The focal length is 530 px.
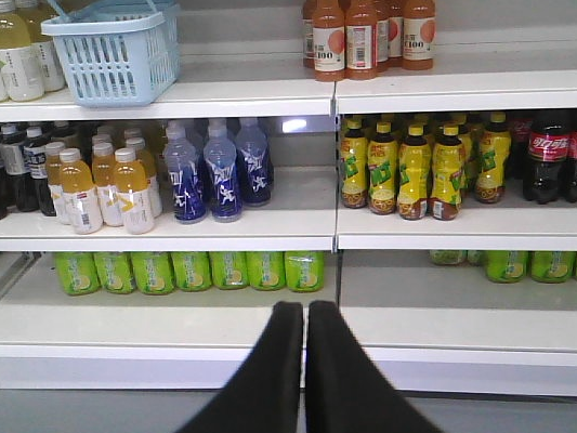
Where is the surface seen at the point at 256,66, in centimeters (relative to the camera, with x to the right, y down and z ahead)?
(-7.6, -35.1, 125.0)

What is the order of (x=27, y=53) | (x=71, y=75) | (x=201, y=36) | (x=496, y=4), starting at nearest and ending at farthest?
(x=71, y=75)
(x=27, y=53)
(x=496, y=4)
(x=201, y=36)

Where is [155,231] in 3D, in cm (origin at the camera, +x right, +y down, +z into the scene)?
(-29.5, 3.2, 120.2)

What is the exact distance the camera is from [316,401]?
93mm

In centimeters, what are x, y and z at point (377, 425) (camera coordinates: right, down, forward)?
(1.2, 2.8, 7.1)

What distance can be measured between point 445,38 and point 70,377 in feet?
4.002

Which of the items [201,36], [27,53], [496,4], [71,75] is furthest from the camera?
[201,36]

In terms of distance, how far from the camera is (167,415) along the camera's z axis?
127.9 centimetres

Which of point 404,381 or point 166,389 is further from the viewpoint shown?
point 166,389

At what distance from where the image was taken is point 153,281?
4.583ft

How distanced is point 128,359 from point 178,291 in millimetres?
217

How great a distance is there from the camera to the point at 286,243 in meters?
1.151

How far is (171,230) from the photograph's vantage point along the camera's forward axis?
3.936 ft

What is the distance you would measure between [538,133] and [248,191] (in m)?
0.653

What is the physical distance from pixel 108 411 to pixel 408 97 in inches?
39.11

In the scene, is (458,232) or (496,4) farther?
(496,4)

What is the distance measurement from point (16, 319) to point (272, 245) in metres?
0.704

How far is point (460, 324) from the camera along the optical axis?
1237 mm

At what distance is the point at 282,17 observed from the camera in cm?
127.1

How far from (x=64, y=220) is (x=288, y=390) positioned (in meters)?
1.272

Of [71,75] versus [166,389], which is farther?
[166,389]

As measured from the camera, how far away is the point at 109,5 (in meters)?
1.148

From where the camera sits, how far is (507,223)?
3.671 feet
